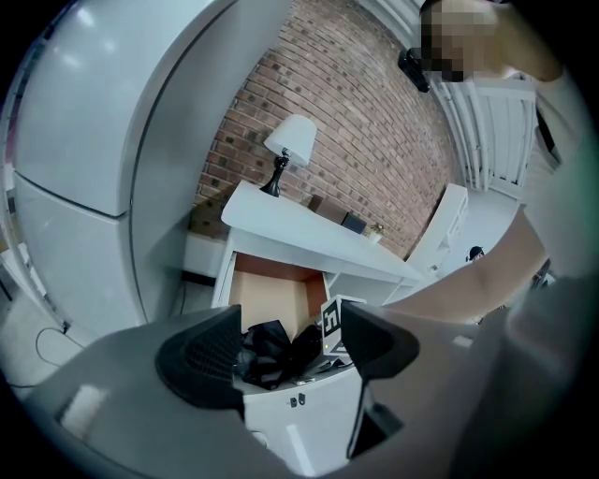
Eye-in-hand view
[request] The white-shaded lamp @ column 291, row 150 from the brick wall @ column 366, row 121, distance?
[reply] 68.2 centimetres
[request] What depth does the camera see point column 172, row 190 at?
[reply] 31.8 centimetres
[request] Pick the farther one: the white-shaded lamp @ column 291, row 150 or point column 207, row 201.
[reply] Point column 207, row 201
